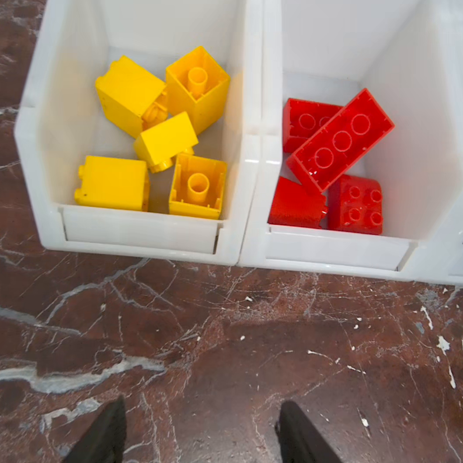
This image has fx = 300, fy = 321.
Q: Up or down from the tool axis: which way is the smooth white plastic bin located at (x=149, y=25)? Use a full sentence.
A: In the end effector's frame, the vertical direction toward the smooth white plastic bin located at (x=149, y=25) is up.
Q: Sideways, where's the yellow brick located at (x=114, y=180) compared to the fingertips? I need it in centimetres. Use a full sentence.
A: In the left-right direction, the yellow brick located at (x=114, y=180) is displaced from the claw by 5.5 centimetres to the left.
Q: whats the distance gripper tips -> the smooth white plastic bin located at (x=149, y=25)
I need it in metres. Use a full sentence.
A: The smooth white plastic bin located at (x=149, y=25) is located 0.252 metres from the end effector's fingertips.
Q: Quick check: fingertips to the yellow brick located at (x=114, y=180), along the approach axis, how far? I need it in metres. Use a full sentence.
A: The forward distance from the fingertips along the tool axis to the yellow brick located at (x=114, y=180) is 0.122 metres.
